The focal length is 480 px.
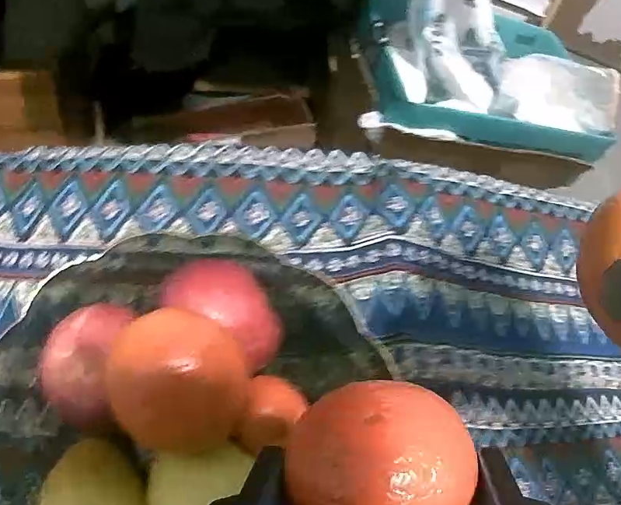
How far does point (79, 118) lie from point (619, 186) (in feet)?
4.372

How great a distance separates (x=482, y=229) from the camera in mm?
377

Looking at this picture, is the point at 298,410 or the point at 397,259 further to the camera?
the point at 397,259

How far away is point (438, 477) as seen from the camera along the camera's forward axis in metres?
0.089

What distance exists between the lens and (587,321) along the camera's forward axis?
1.212ft

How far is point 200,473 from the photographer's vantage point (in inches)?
7.93

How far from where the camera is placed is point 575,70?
1.773ft

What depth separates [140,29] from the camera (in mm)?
466

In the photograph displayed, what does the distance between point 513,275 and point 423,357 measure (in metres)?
0.134

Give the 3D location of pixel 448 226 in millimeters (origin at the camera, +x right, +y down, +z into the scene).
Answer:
(108, -23, 367)

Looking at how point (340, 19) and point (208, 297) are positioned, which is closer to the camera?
point (208, 297)

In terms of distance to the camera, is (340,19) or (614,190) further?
(614,190)

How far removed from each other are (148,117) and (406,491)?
2.553 ft

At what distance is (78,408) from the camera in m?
0.220

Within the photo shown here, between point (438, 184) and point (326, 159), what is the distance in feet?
0.311

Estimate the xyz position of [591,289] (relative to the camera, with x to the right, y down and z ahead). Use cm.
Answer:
(8.9, 0.9, 13.3)

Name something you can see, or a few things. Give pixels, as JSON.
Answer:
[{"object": "glass bowl", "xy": [15, 347]}]

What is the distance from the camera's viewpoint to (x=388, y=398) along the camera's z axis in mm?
102
